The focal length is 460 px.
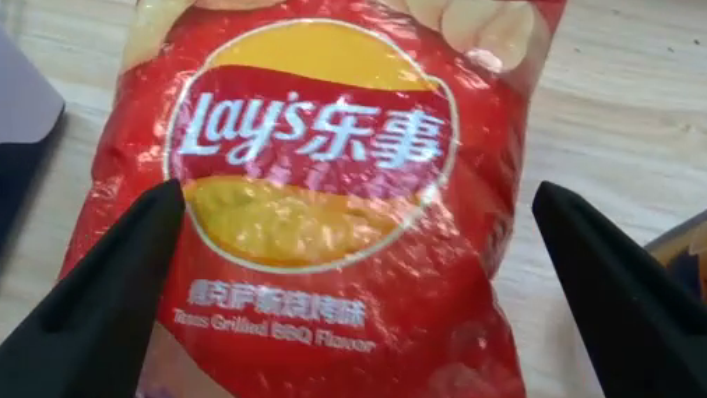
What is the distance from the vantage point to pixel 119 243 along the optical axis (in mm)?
90

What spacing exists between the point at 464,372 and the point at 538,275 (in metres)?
0.089

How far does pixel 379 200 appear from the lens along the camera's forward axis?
0.395 ft

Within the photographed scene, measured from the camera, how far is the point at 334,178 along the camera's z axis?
121 mm

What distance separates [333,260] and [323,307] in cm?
1.2

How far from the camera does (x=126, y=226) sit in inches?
3.69

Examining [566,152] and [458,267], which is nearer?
[458,267]

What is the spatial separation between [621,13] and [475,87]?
0.177 metres

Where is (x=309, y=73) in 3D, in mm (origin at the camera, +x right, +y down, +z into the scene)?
(-13, -36, 133)

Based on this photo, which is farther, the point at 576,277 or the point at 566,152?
the point at 566,152

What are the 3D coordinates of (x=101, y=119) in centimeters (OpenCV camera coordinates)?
(-11.7, -3.7, 20.6)

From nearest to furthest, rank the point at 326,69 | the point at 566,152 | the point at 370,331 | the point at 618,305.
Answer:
the point at 618,305 < the point at 370,331 < the point at 326,69 < the point at 566,152

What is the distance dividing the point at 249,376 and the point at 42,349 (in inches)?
1.99

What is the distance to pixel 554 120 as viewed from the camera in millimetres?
228

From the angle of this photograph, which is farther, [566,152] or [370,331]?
[566,152]

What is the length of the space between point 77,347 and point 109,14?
221mm

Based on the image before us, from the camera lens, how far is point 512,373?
126 millimetres

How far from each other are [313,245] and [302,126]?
3.3 cm

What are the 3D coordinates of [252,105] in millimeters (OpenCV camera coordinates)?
(-28, -26, 128)

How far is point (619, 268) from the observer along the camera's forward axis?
90 mm

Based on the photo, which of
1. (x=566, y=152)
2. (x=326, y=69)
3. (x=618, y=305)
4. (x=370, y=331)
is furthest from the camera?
(x=566, y=152)

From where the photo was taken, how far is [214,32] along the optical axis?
140 mm

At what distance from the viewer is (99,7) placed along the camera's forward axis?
236mm
